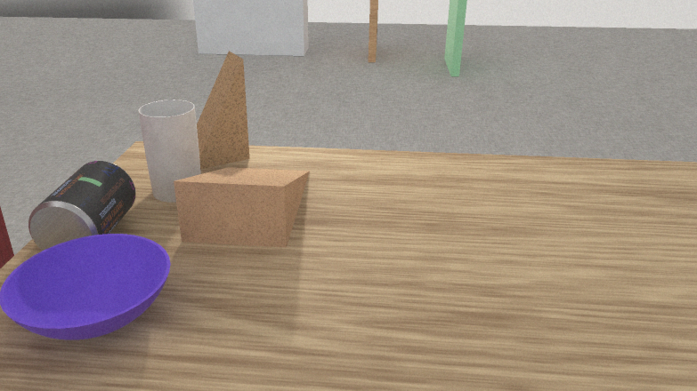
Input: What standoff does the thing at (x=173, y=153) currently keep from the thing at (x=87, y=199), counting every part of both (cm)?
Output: 4.0 centimeters
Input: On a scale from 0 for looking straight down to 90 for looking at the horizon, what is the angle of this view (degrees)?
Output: 62 deg
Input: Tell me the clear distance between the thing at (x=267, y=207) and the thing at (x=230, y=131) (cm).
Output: 1.3 centimeters
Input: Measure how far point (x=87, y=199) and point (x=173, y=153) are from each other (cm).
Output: 13.2 centimeters
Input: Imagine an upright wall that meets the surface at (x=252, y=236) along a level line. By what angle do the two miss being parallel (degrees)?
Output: 0 deg
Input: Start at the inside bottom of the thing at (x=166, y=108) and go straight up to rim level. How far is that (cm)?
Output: 11.1 centimeters
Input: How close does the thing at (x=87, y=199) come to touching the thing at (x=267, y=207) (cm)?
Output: 6.8 centimeters
